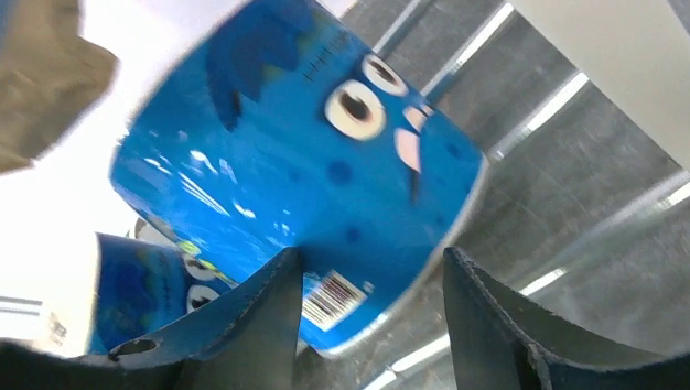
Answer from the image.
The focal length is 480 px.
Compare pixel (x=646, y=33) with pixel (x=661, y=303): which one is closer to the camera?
pixel (x=646, y=33)

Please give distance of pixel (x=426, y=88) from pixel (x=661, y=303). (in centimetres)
17.0 centimetres

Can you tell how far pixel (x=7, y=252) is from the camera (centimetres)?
73.3 centimetres

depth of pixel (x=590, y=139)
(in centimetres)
18.9 centimetres

